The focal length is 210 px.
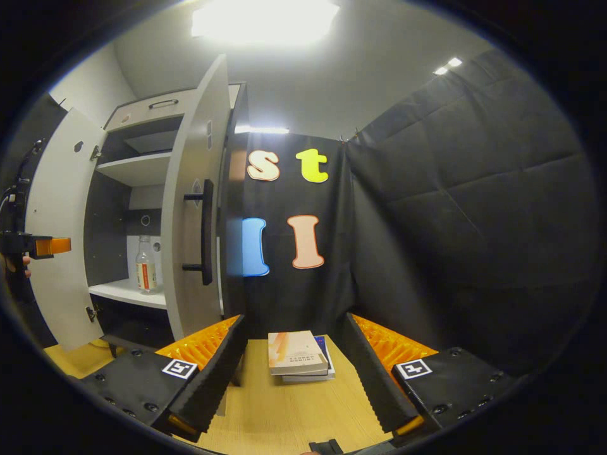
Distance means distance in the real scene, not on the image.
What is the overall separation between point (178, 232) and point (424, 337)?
886mm

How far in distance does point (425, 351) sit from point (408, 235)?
2.572 feet

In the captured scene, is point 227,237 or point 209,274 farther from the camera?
point 227,237

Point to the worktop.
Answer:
(270, 411)

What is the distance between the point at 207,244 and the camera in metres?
0.219

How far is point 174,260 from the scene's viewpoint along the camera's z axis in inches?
7.61

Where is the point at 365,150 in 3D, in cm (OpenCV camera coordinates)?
(37.3, -52.7, 108.6)

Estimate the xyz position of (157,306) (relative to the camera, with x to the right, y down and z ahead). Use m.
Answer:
(-0.368, 0.226, 0.370)

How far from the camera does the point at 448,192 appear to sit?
0.591m

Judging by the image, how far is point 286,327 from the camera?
0.902 metres

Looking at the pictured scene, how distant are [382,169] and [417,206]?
33.0 centimetres

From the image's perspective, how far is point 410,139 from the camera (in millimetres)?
766

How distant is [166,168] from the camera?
22.32 inches

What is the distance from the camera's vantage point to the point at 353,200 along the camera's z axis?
1.144 m

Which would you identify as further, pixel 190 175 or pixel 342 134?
pixel 342 134

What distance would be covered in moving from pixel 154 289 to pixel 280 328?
2.157 ft

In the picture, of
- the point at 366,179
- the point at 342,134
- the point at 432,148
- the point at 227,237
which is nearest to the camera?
the point at 227,237

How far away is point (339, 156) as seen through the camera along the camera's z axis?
126.4 cm
